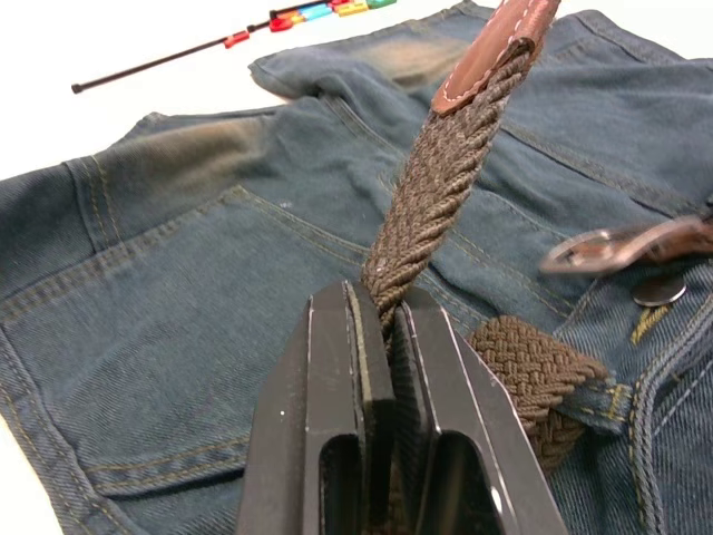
[INFO] depth of the belt at [446, 167]: 9.1 cm
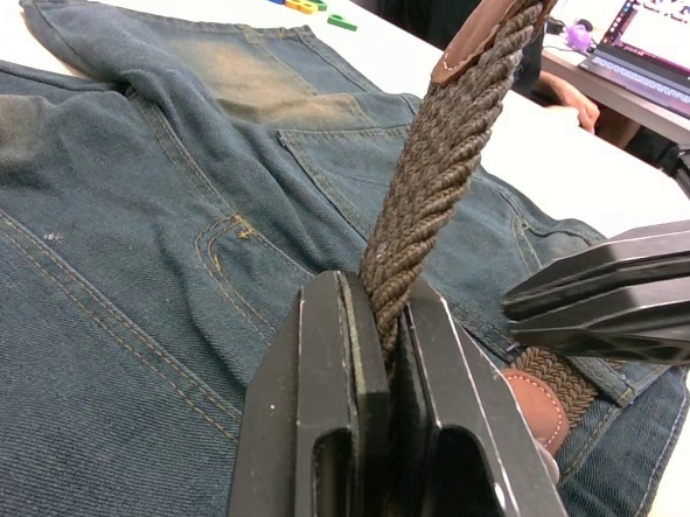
[INFO] depth of the braided belt at [433, 174]: 7.5 cm
